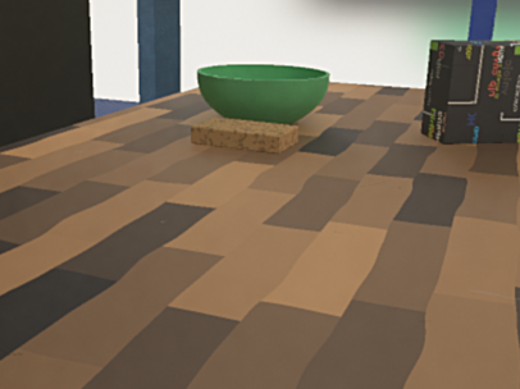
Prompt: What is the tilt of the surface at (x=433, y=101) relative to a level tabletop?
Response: 90°

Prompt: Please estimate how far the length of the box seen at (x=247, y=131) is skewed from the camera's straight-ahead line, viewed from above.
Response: 68°

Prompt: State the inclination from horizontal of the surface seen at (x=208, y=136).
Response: 90°

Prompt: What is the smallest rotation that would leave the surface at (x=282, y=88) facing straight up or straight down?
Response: 84°

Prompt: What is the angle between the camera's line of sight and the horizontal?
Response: 17°

